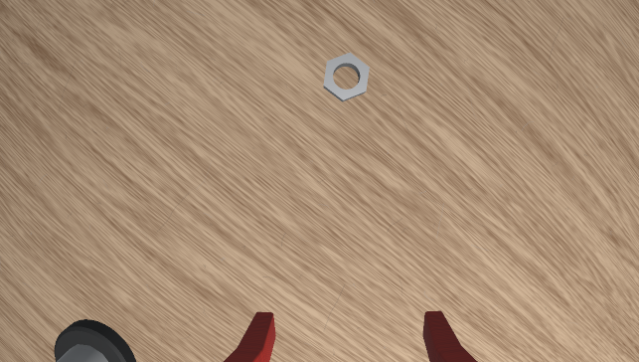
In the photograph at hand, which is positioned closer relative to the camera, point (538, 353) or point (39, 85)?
point (39, 85)

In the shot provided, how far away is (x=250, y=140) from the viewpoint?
32.7cm

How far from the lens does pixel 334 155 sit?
1.075ft

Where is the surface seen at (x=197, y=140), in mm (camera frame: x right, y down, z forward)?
(-99, -33, 328)

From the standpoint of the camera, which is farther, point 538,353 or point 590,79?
point 538,353

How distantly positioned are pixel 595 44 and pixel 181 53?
367mm

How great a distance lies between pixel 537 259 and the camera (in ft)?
1.10

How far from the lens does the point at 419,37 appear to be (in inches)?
12.45

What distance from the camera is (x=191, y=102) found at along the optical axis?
0.32 metres

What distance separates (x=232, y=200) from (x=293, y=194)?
51 mm

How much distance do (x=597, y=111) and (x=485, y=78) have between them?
119 millimetres

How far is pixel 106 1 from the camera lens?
0.32m

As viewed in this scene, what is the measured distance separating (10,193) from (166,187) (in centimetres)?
17.8

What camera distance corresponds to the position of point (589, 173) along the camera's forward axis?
12.84 inches

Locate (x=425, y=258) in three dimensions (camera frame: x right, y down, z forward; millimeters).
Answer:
(89, 64, 336)

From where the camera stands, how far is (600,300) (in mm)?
340

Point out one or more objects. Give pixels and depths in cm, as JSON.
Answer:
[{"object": "nut", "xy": [350, 64], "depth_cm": 30.6}]
